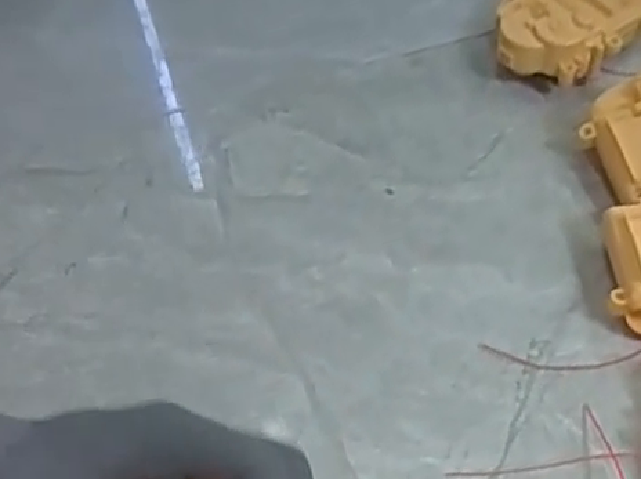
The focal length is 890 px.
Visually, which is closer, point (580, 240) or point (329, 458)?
point (329, 458)

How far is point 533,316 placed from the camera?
0.421 metres

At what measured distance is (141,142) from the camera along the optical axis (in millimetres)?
520

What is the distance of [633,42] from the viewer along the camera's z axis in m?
0.522

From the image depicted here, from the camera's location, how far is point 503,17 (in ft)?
1.704

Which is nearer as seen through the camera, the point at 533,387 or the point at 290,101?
the point at 533,387

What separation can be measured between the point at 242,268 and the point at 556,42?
8.44 inches

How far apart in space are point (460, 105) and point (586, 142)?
0.254 ft

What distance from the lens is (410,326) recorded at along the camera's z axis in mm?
421

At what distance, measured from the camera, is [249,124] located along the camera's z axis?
513mm

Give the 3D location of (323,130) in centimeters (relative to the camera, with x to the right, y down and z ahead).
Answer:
(0.2, -6.1, 50.6)

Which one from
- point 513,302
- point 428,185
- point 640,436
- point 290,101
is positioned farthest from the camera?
point 290,101

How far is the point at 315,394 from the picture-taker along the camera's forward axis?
40.0 cm

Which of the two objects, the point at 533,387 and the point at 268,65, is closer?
the point at 533,387

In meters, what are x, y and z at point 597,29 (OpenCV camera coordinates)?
(0.155, -0.117, 0.505)

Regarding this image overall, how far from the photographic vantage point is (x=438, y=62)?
54.1cm

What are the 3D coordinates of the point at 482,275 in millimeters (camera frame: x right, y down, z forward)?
(81, 18, 439)

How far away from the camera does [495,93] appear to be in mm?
524

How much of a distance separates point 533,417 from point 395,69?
0.243 meters

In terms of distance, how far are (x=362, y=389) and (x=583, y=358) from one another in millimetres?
104

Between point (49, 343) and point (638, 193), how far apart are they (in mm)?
299

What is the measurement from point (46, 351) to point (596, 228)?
0.924 feet

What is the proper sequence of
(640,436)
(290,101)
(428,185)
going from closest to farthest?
(640,436)
(428,185)
(290,101)
